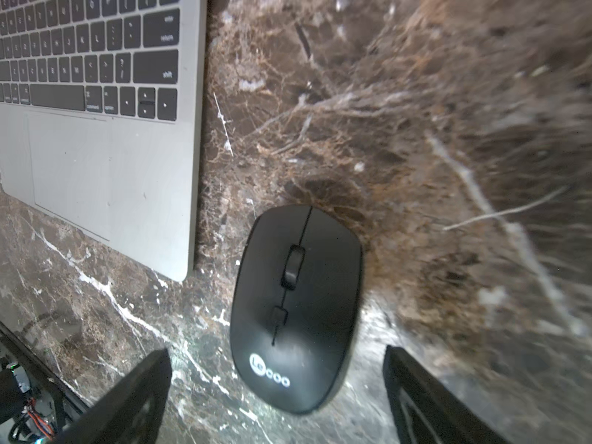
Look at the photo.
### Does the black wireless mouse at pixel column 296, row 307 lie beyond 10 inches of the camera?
no

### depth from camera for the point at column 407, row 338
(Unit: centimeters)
about 11.5 centimeters

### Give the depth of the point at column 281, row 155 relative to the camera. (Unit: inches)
about 4.9 inches

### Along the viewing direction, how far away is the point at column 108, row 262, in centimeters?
about 20.8 centimeters

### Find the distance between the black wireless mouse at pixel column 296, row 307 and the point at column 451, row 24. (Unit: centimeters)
about 11.3 centimeters

